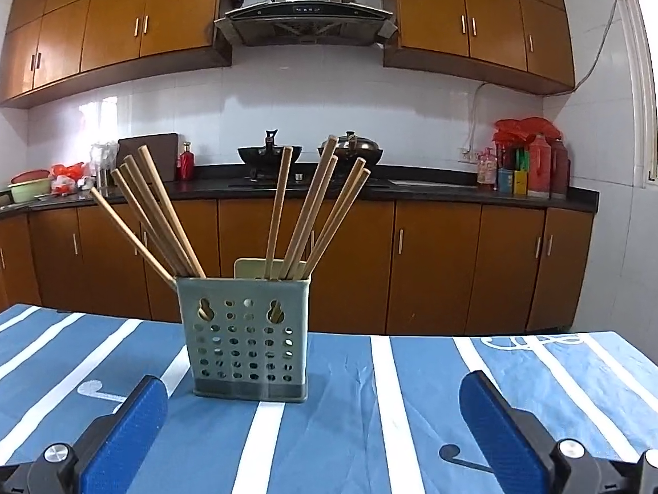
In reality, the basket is 128 mm wide.
